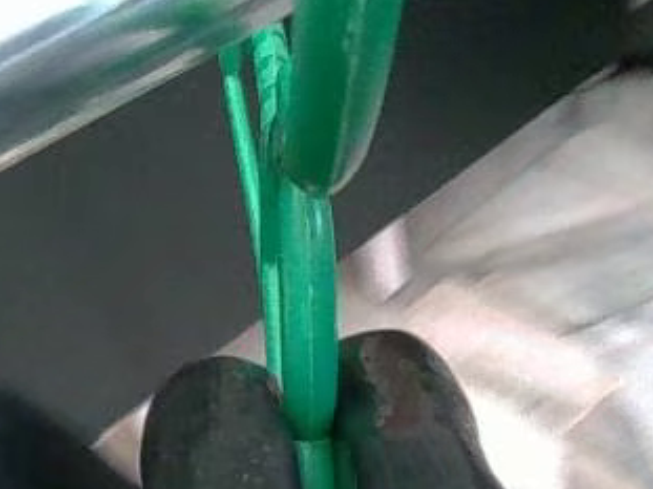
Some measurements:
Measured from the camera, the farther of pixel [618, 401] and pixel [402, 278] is pixel [402, 278].
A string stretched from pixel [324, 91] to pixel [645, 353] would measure 1032 millimetres.
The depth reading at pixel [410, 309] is 1118 millimetres.
